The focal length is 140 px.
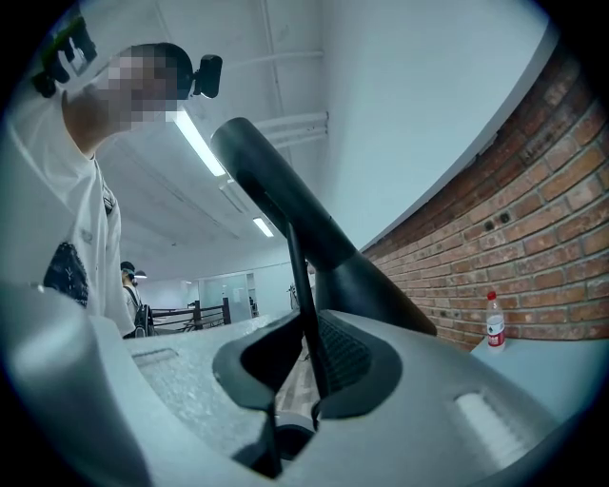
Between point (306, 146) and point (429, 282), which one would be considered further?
point (306, 146)

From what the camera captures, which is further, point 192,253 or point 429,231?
point 192,253

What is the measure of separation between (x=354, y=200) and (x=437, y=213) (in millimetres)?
733

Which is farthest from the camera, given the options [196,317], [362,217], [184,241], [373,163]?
[184,241]

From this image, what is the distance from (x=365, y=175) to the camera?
918 millimetres

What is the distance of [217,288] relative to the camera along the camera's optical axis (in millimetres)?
5013

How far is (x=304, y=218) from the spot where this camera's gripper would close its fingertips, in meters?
0.073

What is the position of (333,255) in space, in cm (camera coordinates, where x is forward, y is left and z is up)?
(12.7, -2.5, -1.3)

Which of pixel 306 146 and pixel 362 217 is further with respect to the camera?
pixel 306 146

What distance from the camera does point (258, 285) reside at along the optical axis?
4.681 meters

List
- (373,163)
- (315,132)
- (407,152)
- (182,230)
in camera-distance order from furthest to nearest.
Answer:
(182,230) → (315,132) → (373,163) → (407,152)

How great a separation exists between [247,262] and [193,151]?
12.606 feet

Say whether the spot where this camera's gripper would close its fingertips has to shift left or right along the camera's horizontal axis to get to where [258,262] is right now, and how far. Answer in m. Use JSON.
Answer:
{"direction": "left", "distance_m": 1.662}

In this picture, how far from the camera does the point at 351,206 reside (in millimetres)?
1316

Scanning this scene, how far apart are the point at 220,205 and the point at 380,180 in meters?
3.608

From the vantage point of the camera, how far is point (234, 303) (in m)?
5.269

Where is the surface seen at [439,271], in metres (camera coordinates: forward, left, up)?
(0.586, -0.698, -0.162)

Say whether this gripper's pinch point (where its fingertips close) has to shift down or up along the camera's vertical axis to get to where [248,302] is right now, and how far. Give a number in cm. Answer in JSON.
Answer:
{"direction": "down", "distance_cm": 250.4}

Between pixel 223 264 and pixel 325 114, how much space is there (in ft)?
17.343

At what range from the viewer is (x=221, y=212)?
3.528 metres

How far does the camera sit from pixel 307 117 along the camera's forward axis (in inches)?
48.64

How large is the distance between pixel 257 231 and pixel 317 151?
3.805m

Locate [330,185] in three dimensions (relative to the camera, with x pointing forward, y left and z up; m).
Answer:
(1.824, -0.327, 0.726)

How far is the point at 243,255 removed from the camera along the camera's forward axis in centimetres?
492.3

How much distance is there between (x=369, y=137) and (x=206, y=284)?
647.1cm

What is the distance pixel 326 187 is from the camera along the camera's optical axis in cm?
205.0

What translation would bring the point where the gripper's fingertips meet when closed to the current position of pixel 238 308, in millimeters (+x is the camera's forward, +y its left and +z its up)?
(5182, 2778, -2755)
